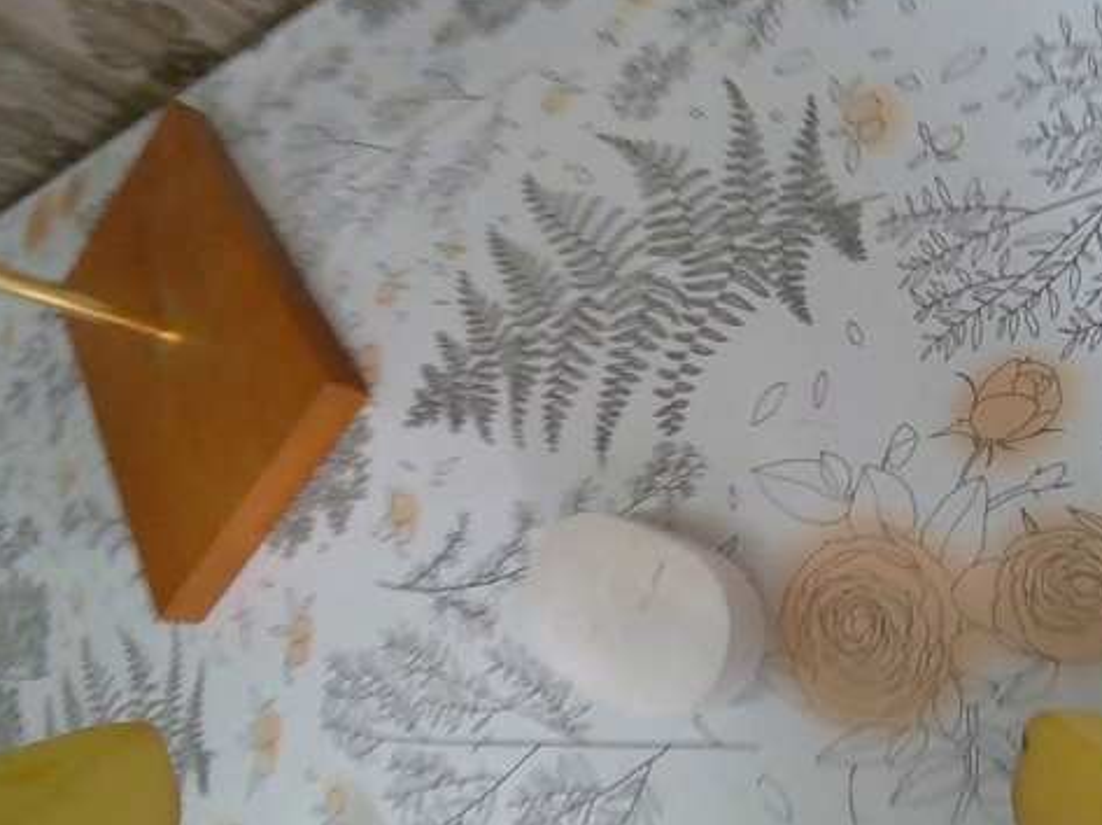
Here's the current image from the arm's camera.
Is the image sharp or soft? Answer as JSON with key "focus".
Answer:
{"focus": "soft"}
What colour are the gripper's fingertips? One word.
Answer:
Yellow
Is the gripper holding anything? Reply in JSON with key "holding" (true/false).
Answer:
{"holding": false}
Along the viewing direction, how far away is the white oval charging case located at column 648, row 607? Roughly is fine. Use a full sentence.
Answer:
Relative to the camera, the white oval charging case located at column 648, row 607 sits at a depth of 203 millimetres.
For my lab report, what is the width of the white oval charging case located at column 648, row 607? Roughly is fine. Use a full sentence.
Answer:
The white oval charging case located at column 648, row 607 measures 42 millimetres across.
